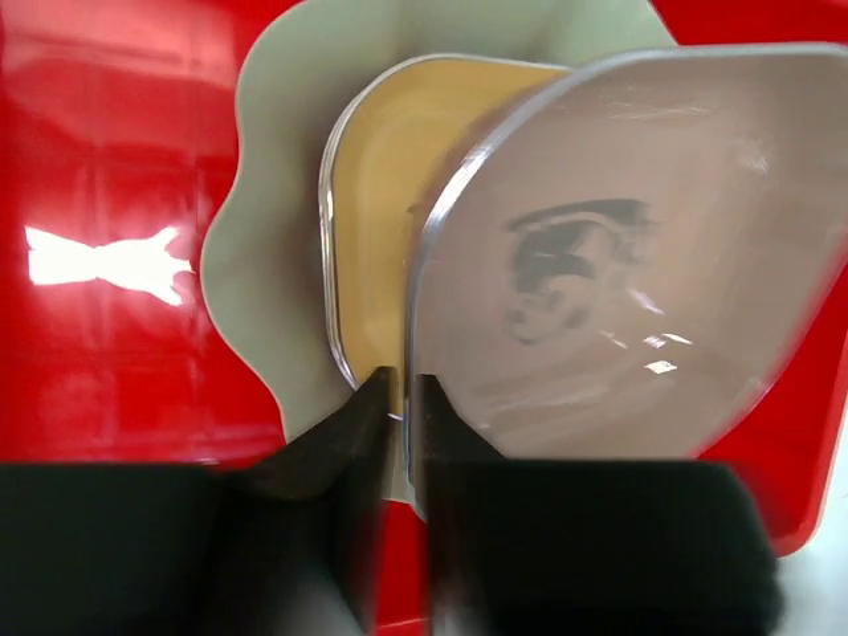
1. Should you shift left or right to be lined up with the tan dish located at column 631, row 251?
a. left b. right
b
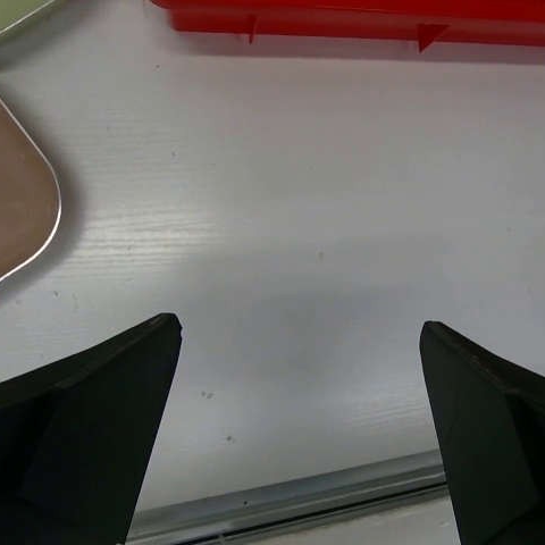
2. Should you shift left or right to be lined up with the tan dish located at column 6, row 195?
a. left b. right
a
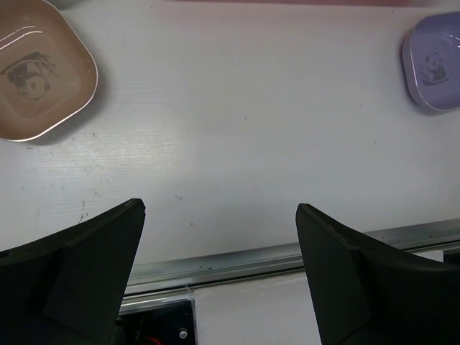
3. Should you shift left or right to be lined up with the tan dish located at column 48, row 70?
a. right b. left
b
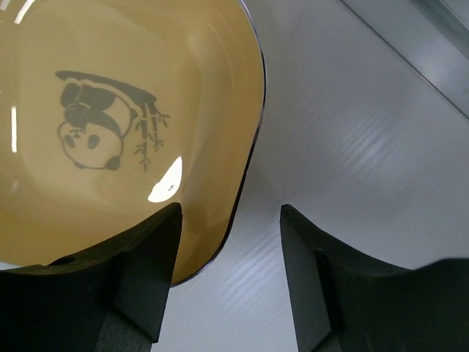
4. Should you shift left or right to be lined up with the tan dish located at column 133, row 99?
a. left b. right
a
